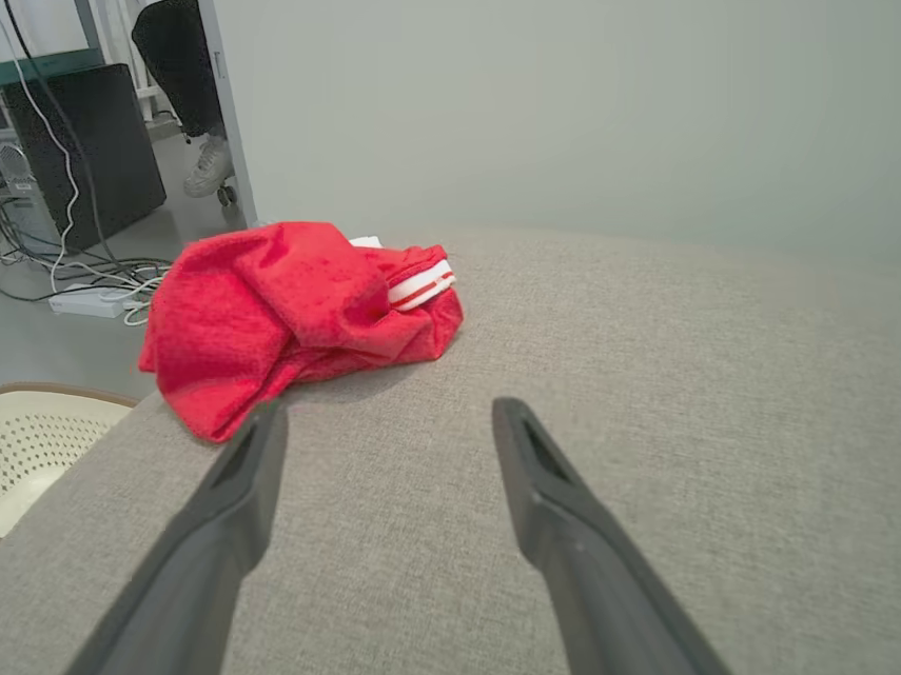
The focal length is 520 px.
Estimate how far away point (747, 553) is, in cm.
18.7
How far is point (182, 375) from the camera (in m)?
0.273
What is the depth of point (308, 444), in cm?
25.7
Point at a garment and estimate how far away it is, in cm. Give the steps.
Position in the image: (295, 311)
Edge pixels: (260, 228), (320, 380)
Size in the image = √((320 - 260)² + (380 - 228)²) = 163 px
Physical size ≈ 8.7 cm
Distance from the camera = focal length · physical size / size in the image = 520 · 8.7 / 163 = 27.8 cm
